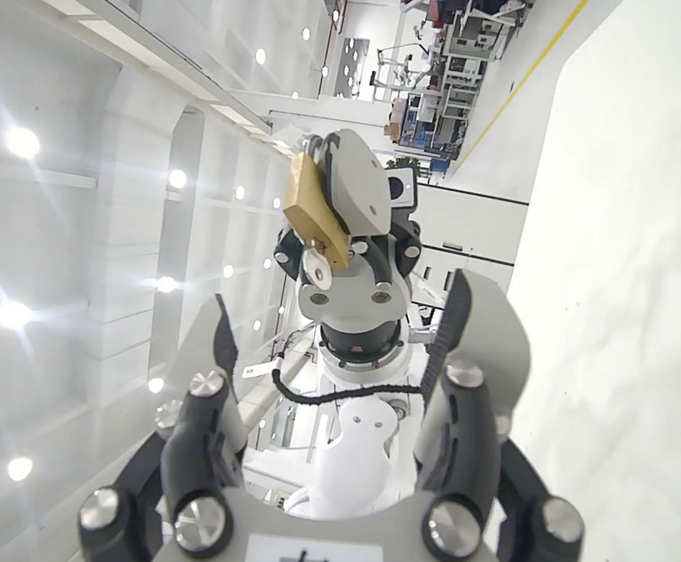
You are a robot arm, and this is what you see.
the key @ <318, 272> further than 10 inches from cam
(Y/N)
N
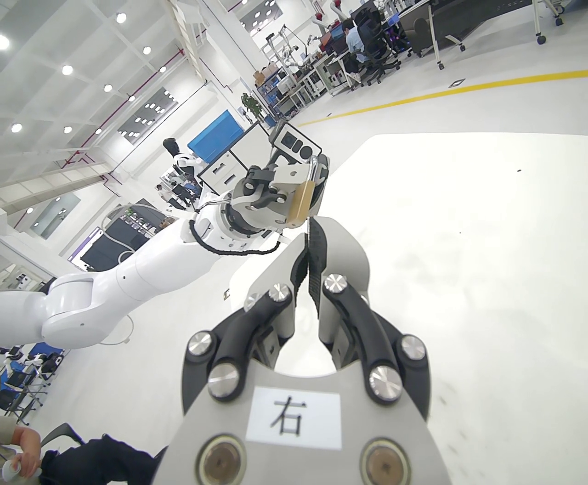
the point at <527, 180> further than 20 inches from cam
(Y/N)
N
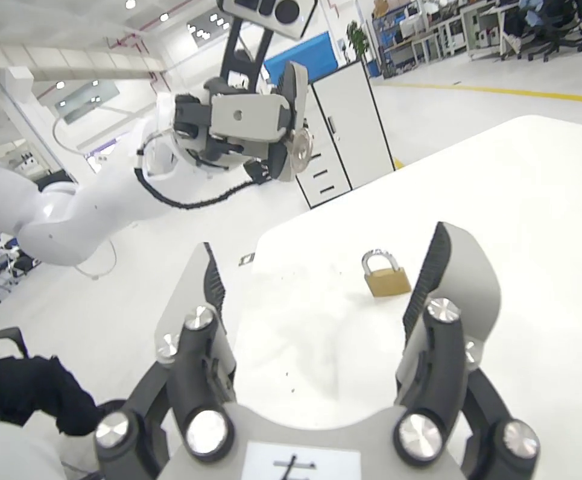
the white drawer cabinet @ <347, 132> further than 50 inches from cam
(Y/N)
Y
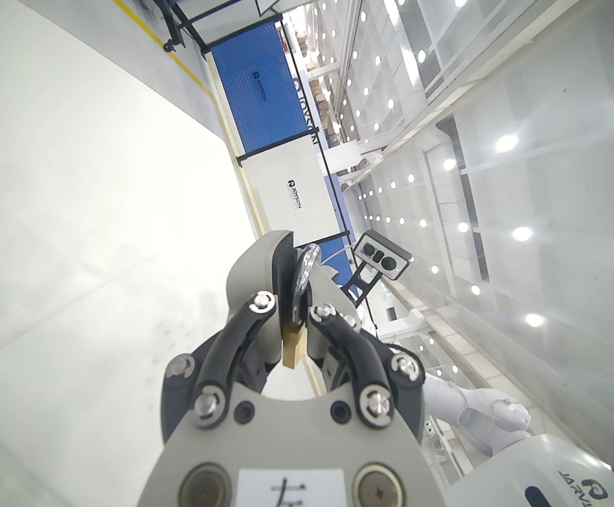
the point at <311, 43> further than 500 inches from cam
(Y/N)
N
